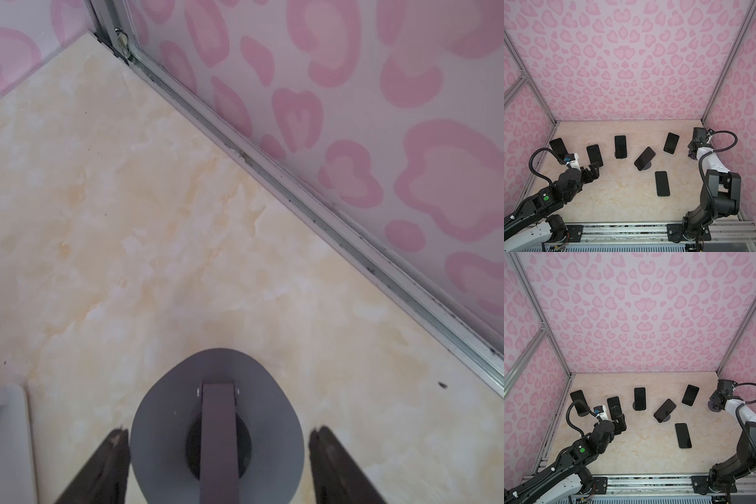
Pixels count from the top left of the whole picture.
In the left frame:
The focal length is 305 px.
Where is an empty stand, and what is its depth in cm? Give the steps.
Location: (269, 447)
Opposite edges: (145, 498), (289, 402)
Size in the image = √((289 − 145)² + (498 − 402)²) = 173 px
Physical size ≈ 8.2 cm
Depth = focal length × physical size ÷ size in the image = 305 × 8.2 ÷ 173 = 14.5 cm
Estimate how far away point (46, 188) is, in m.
0.269
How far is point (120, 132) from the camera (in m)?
0.280
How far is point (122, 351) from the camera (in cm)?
22.3
